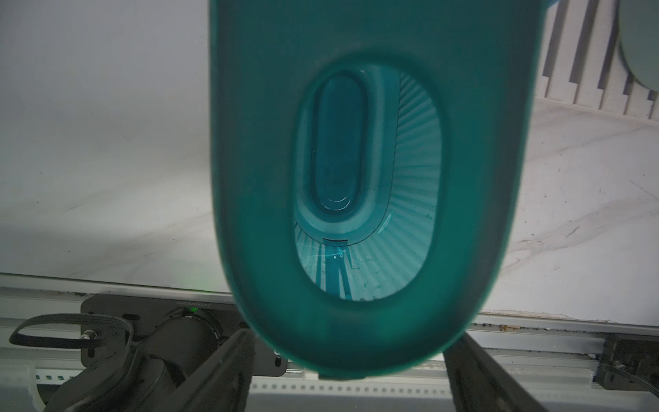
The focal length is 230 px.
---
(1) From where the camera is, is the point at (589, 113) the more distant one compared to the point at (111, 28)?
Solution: yes
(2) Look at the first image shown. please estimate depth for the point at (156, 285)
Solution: Approximately 0.240 metres.
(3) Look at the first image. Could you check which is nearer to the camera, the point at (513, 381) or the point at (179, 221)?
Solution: Pretty sure it's the point at (513, 381).
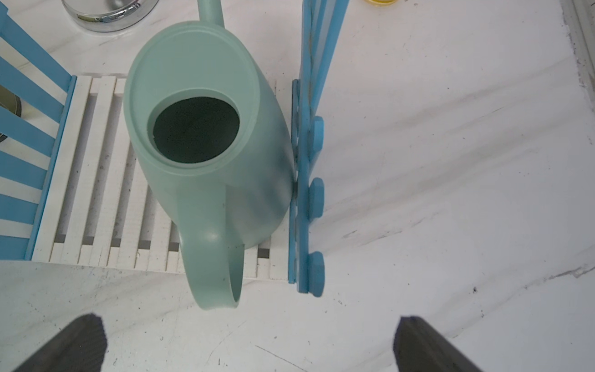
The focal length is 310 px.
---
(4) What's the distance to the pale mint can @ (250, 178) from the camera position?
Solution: The pale mint can @ (250, 178) sits about 0.186 metres away.
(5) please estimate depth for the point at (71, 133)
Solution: Somewhere near 0.327 metres.
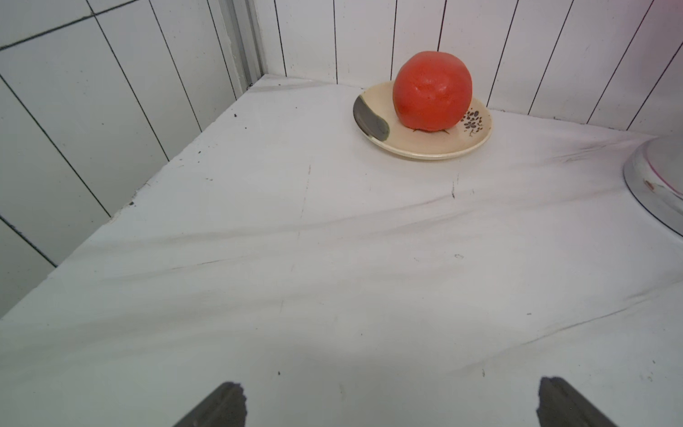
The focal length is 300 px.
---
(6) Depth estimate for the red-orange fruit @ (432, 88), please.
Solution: Around 0.295 metres.
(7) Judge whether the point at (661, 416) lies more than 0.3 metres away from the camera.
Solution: no
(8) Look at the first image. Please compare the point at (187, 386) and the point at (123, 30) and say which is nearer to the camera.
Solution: It looks like the point at (187, 386) is nearer.
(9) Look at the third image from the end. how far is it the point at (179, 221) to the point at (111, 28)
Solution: Close to 0.166 metres.
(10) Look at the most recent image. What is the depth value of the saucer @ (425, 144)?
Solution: Close to 0.317 metres.
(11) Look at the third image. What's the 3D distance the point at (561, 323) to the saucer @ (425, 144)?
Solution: Approximately 0.196 metres.
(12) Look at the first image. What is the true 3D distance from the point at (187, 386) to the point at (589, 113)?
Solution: Just about 0.401 metres.
